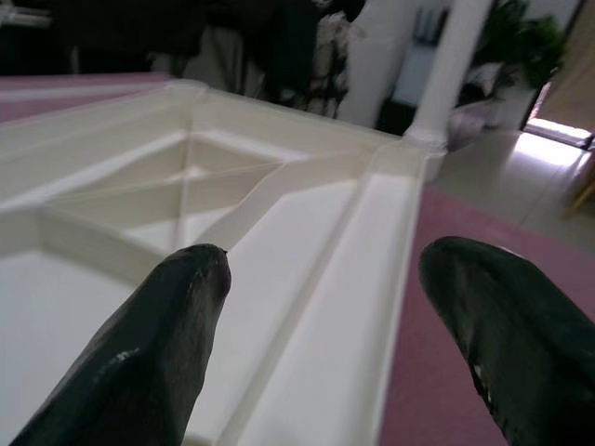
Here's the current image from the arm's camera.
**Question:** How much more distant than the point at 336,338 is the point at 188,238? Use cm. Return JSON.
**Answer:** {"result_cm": 4.9}

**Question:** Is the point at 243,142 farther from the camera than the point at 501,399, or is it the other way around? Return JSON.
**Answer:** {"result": "point at 243,142"}

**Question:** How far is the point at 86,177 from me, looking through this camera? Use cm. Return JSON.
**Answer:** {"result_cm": 27.5}

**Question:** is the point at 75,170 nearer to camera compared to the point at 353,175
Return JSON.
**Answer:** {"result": true}

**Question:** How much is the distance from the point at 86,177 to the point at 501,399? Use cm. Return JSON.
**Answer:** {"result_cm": 29.0}

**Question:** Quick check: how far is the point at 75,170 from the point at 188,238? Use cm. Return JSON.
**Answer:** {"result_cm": 12.1}

